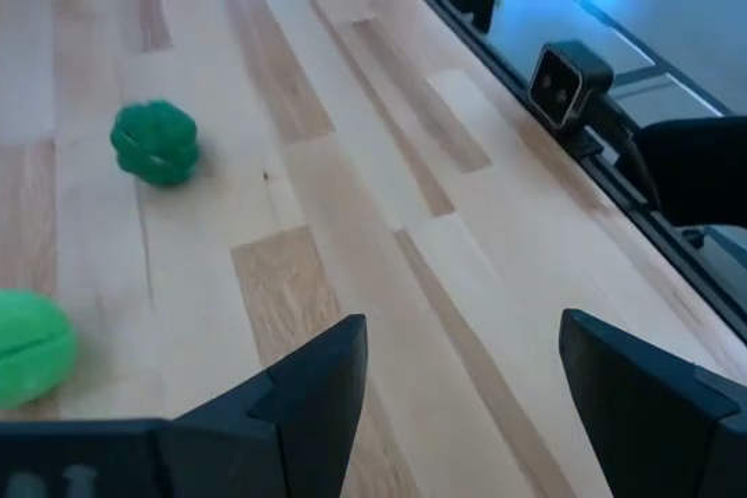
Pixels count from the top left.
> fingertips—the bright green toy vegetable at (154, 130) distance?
23.9 cm
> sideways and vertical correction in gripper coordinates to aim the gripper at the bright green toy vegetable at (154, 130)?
16.5 cm left, 3.5 cm up
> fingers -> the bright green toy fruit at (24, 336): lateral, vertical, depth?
17.5 cm left, 4.0 cm down, 6.4 cm forward
